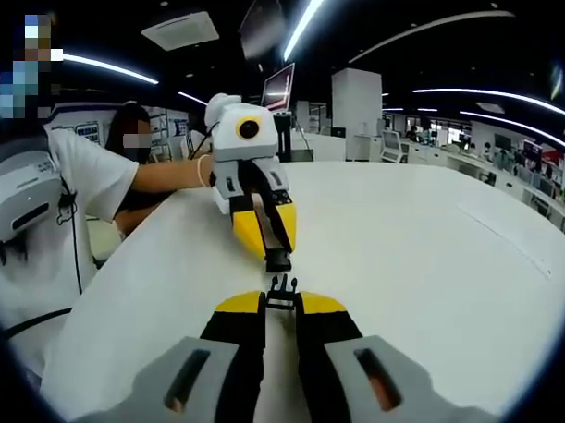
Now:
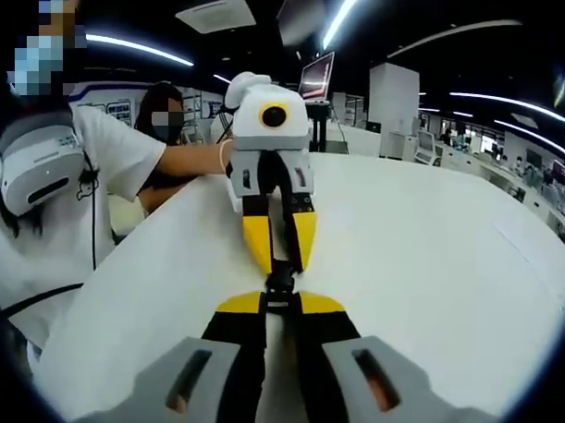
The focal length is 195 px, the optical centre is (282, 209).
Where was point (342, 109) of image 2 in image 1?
[306, 117]
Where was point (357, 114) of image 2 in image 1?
[321, 120]
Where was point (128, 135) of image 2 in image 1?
[102, 156]
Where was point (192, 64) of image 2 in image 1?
[157, 82]
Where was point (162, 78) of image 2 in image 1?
[128, 97]
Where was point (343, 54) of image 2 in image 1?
[304, 64]
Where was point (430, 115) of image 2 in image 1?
[394, 115]
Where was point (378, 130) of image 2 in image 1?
[343, 135]
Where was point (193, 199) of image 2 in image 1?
[176, 212]
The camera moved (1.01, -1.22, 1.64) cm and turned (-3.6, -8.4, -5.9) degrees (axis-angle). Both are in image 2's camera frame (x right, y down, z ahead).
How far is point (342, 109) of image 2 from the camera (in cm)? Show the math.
Match in image 1: (306, 117)
Lens distortion: too large to triangulate
Estimated depth ≈ 491.1 cm
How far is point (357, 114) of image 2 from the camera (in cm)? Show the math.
Match in image 1: (321, 120)
Lens distortion: too large to triangulate
Estimated depth ≈ 480.0 cm
